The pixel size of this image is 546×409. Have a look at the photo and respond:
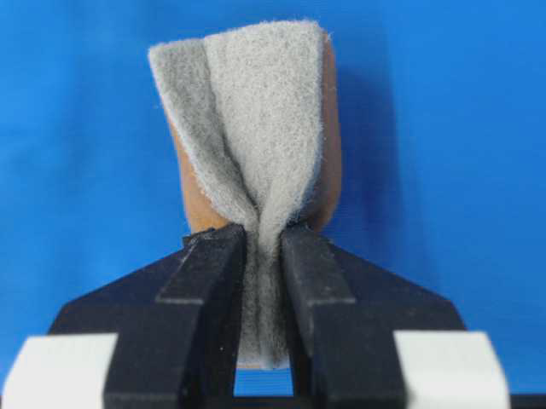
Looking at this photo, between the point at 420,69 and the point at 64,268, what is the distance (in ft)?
0.462

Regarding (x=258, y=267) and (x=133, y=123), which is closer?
(x=258, y=267)

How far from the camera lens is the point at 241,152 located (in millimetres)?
159

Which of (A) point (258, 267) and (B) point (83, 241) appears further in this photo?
(B) point (83, 241)

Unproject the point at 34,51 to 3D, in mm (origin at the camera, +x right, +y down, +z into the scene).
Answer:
(-87, -60, 205)

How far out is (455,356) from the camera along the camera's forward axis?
7.1cm

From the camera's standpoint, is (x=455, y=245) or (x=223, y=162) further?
(x=455, y=245)

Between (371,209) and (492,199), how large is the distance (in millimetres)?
40

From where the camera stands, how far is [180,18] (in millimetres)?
201

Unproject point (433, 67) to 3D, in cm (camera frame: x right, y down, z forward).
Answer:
(5.6, -5.0, 19.0)

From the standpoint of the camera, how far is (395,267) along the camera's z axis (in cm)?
18.2

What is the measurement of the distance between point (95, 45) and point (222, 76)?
68 millimetres

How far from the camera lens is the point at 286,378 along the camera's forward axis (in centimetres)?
18.0

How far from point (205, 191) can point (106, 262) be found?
0.056 metres

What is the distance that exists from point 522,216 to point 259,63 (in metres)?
0.099

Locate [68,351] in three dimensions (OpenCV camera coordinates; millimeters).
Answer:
(-26, 18, 72)

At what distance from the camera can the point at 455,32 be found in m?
0.191

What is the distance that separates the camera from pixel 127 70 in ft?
0.657

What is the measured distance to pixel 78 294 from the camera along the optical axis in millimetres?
190

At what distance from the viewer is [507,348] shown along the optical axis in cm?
17.6

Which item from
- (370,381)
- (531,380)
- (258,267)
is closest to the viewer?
(370,381)

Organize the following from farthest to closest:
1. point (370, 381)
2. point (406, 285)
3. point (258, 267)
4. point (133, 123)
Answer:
point (133, 123), point (258, 267), point (406, 285), point (370, 381)

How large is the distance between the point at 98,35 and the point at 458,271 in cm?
15.2
